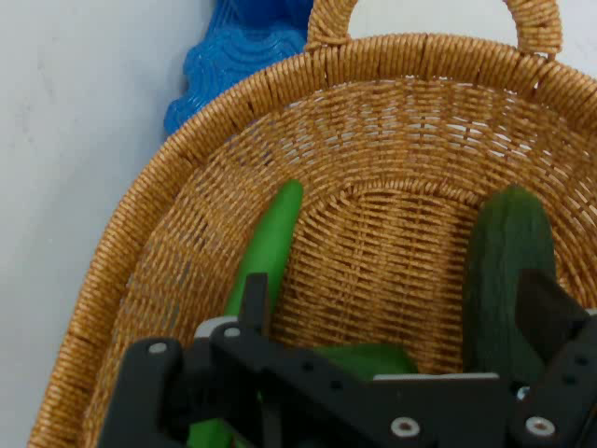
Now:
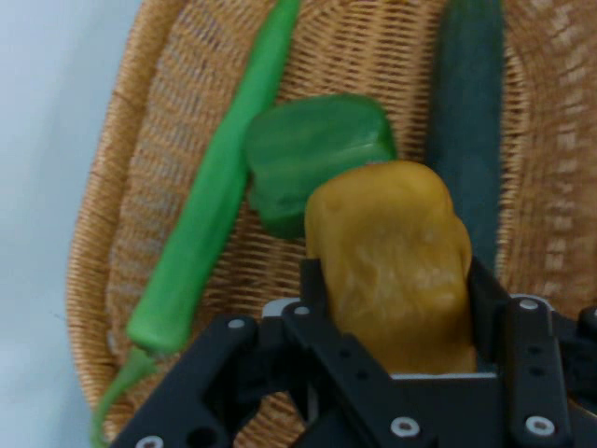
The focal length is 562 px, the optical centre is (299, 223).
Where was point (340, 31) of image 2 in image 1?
[349, 226]
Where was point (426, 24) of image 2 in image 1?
[452, 228]
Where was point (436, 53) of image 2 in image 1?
[470, 279]
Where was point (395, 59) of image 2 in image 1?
[415, 268]
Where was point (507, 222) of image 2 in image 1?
out of view
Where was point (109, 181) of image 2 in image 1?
[54, 444]
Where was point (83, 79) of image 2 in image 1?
[44, 263]
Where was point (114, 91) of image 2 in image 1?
[69, 325]
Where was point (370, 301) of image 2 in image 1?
out of view
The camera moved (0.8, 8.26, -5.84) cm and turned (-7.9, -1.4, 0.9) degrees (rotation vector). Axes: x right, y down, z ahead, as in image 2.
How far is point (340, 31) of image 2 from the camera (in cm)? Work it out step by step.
Match in image 1: (349, 226)
Lens distortion: small
Without the rotation = (349, 226) rotated by (7.9, 1.4, -0.9) degrees = (363, 147)
Parallax in y = 147 - 31 = 116 px
Pixels from centre = 147 - 223 = -76 px
Depth = (focal length · move down - pixels from centre · move ahead) / parallax = (562 · 8.26 - (-76) · (-5.84)) / 116 = (4642.12 - 443.84) / 116 = 4198.28 / 116 = 36.2 cm
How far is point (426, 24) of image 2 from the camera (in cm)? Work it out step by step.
Match in image 1: (452, 228)
Lens distortion: small
Without the rotation = (452, 228) rotated by (7.9, 1.4, -0.9) degrees = (468, 147)
Parallax in y = 147 - 24 = 123 px
Pixels from centre = 147 - 223 = -76 px
Depth = (focal length · move down - pixels from centre · move ahead) / parallax = (562 · 8.26 - (-76) · (-5.84)) / 123 = (4642.12 - 443.84) / 123 = 4198.28 / 123 = 34.1 cm
